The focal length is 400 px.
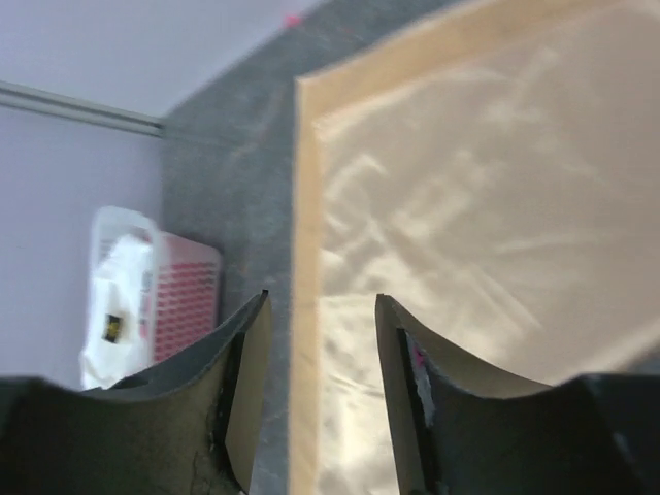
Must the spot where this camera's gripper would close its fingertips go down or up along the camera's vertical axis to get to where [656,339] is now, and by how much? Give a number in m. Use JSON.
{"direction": "down", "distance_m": 0.026}

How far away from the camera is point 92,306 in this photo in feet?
2.05

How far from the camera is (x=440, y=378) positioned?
73 millimetres

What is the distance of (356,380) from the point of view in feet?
1.17

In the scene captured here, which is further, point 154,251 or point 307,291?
point 154,251

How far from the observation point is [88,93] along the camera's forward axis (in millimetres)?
634

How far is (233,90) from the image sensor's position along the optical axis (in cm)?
52.5

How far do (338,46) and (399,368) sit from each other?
0.36 meters

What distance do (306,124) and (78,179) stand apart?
474 millimetres

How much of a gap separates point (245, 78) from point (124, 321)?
38.3 centimetres

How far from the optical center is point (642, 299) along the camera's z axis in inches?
8.27

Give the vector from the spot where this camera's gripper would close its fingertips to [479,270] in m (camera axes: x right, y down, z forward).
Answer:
(0.106, -0.006, 0.127)

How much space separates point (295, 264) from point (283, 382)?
128 mm

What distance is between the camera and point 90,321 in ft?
2.05

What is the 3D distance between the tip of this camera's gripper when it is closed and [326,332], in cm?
24.4

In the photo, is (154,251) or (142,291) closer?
(154,251)

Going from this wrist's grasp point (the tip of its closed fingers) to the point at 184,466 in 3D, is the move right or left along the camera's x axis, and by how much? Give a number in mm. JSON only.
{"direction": "left", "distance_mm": 20}

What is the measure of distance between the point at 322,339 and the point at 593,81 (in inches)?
11.43

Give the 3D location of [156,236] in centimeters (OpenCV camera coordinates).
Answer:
(-18.8, -1.3, 43.9)

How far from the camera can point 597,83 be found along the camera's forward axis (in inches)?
8.96

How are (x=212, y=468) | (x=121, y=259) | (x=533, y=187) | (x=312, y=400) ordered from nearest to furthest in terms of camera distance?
(x=212, y=468) → (x=533, y=187) → (x=312, y=400) → (x=121, y=259)

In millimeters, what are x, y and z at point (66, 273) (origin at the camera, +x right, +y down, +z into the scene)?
(-430, 41, 656)

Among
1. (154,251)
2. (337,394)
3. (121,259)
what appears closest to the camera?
(337,394)

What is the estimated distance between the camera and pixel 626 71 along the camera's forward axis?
218mm

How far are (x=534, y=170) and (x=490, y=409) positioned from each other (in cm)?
24.4

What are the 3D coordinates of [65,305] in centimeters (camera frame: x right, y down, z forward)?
(-43.0, 9.4, 65.3)

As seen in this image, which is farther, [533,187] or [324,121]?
[324,121]
